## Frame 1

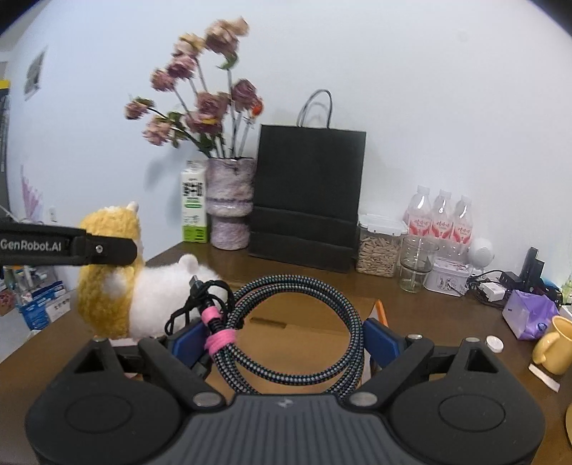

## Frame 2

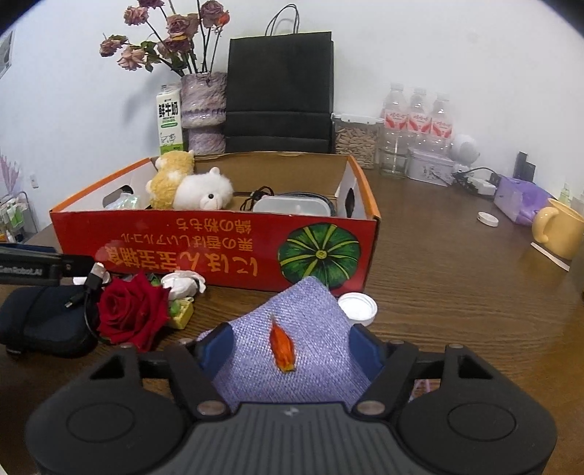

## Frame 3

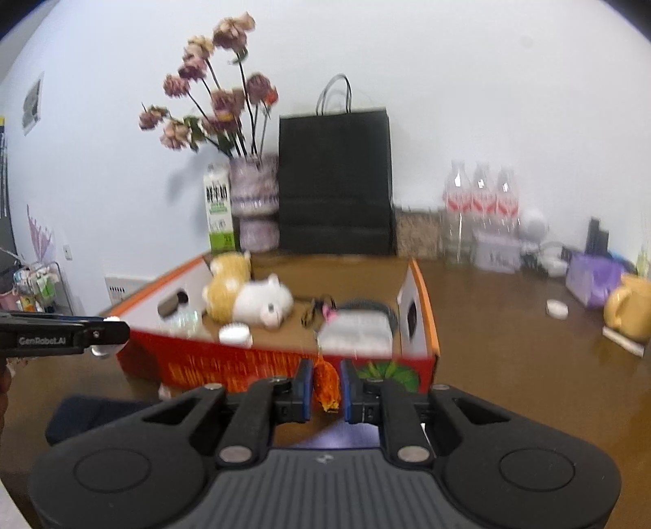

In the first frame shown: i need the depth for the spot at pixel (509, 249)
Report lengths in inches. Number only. 22.7
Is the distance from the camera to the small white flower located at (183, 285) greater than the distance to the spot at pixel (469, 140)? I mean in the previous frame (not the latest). No.
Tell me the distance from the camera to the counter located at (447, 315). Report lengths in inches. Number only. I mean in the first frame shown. 18.3
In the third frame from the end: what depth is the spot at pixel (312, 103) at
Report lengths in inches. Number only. 23.9
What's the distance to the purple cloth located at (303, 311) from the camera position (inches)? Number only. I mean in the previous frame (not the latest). 6.9
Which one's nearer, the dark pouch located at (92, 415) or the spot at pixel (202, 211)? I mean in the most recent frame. dark pouch located at (92, 415)
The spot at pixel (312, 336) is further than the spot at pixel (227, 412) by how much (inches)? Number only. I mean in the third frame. 11.4
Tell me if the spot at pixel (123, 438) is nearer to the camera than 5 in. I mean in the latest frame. Yes.
